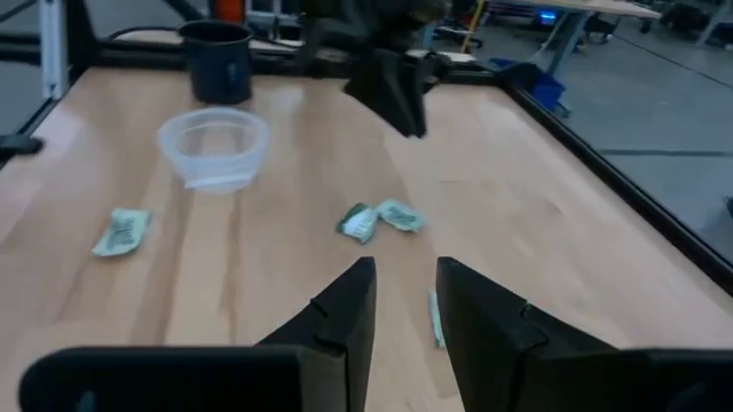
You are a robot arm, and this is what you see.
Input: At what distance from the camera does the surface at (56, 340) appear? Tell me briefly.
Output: Approximately 25.2 centimeters.
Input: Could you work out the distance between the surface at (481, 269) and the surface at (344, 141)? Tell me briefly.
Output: Straight line: 25.4 centimeters.
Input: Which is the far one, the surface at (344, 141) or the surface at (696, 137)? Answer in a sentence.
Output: The surface at (696, 137) is the farther one.
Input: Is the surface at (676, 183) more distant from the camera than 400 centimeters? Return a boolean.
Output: False
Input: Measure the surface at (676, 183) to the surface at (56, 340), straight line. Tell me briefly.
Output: Just about 310.5 centimeters.
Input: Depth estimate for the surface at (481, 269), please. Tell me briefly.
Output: Approximately 36.0 centimeters.
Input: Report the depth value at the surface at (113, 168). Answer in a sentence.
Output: I'd say 39.5 centimeters.
